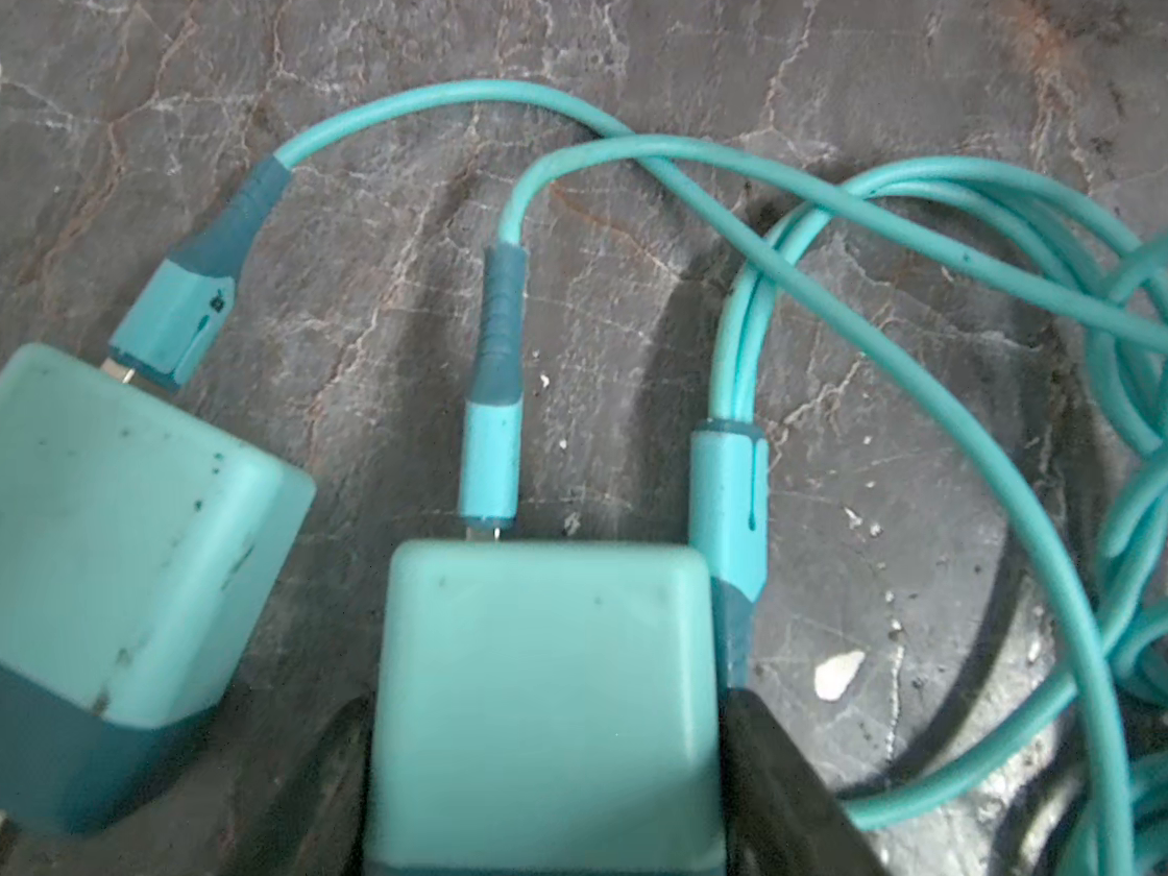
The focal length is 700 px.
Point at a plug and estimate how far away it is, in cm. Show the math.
Pixel: (541, 828)
Endpoints: (371, 770), (719, 770)
Apparent size = 719 − 371 = 348 px
Actual size ≈ 3.8 cm
Distance from the camera = focal length × actual size ÷ apparent size = 700 × 3.8 ÷ 348 = 7.6 cm
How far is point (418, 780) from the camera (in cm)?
7.6
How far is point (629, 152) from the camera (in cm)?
12.5
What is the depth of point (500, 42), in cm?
13.5
